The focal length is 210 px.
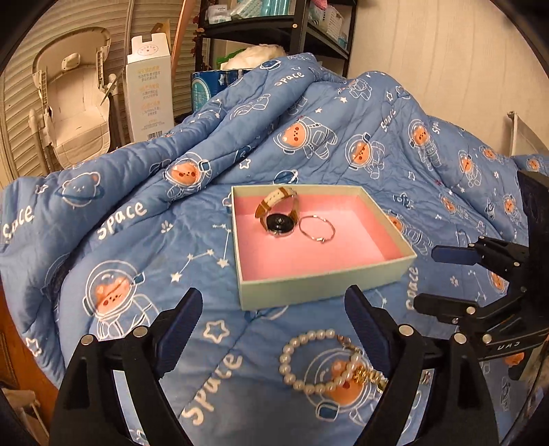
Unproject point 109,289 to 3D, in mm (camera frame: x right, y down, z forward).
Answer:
(-168, 60, 160)

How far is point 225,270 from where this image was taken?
0.218 metres

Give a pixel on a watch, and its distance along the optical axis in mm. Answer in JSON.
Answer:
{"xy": [280, 221], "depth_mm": 278}

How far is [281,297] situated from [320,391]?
93mm

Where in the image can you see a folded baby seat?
[75,102]

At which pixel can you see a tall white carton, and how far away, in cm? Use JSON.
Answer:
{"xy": [149, 89], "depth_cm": 34.8}

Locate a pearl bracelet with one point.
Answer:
[286,357]

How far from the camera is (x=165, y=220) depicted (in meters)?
0.252

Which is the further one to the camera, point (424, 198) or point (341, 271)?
point (424, 198)

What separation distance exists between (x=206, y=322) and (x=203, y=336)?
0.014m

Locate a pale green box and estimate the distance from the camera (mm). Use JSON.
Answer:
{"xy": [326, 284], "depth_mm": 185}

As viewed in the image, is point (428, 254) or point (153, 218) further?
point (428, 254)

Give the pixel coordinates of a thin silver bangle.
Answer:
[322, 238]

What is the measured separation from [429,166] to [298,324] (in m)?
0.498

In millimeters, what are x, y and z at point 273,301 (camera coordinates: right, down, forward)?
(-1, 65, 187)

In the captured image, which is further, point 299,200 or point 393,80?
point 393,80

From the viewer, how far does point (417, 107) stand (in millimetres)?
359

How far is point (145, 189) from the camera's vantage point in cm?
24.1

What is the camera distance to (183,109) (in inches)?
50.61

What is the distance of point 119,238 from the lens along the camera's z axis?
195mm

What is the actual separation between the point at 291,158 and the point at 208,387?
0.348 metres

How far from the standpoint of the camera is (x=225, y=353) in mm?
153

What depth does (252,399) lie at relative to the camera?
12.6 cm
